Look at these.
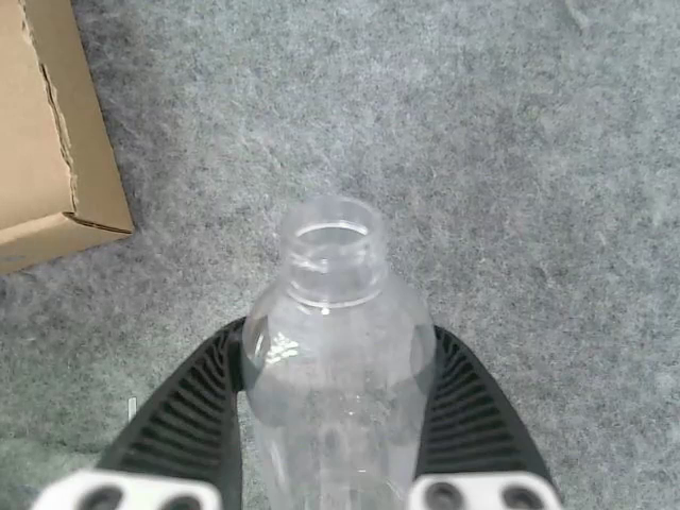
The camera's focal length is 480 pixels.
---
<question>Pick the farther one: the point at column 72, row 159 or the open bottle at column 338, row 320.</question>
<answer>The point at column 72, row 159</answer>
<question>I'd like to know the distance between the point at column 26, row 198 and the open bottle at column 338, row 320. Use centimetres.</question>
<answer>Approximately 18.0 cm</answer>
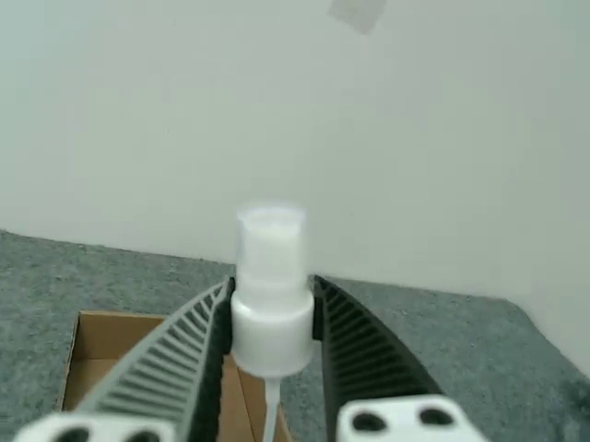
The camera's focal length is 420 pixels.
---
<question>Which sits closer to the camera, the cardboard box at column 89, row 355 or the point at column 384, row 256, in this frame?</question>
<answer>The cardboard box at column 89, row 355</answer>
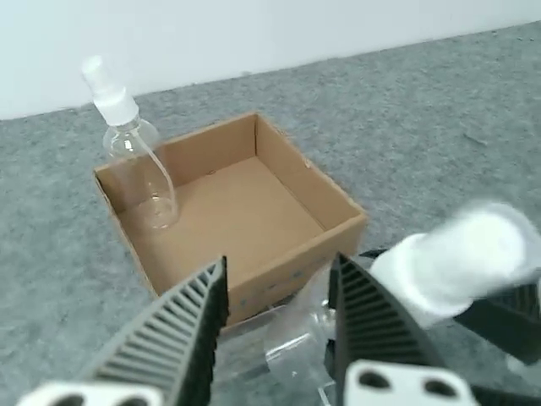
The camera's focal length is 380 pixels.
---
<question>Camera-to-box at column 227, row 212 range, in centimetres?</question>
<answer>Approximately 40.6 cm</answer>
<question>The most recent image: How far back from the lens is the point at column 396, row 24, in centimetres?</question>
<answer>Approximately 60.0 cm</answer>
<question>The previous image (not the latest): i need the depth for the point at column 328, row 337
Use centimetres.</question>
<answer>Approximately 9.9 cm</answer>
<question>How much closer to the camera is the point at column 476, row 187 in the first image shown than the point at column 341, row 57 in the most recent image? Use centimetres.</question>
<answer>39.1 cm</answer>
